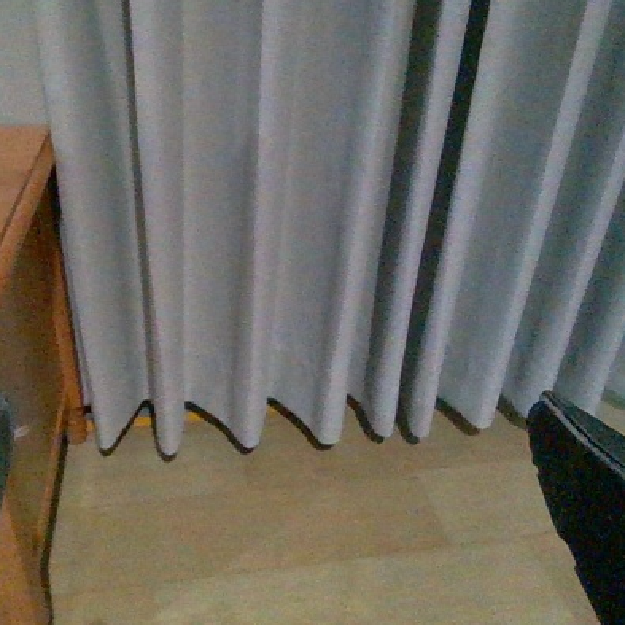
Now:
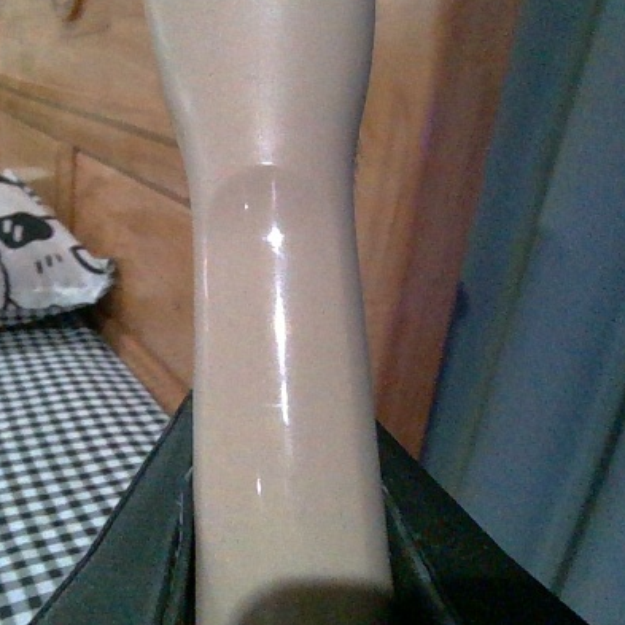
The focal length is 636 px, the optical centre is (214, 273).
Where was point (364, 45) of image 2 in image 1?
moved
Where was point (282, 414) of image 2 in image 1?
moved
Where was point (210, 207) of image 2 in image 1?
moved
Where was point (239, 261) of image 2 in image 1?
moved
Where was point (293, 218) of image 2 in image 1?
moved
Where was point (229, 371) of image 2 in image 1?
moved
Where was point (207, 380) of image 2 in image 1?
moved
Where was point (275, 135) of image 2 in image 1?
moved
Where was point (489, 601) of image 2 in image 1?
on the gripper
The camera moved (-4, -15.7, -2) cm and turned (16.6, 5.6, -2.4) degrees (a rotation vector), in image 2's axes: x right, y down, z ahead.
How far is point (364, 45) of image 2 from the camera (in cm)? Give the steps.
Same point in image 1: it moved, so can't triangulate
Depth by eye ≈ 10.1 cm
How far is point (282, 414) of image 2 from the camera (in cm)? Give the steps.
Same point in image 1: it moved, so can't triangulate
Depth by eye ≈ 7.5 cm
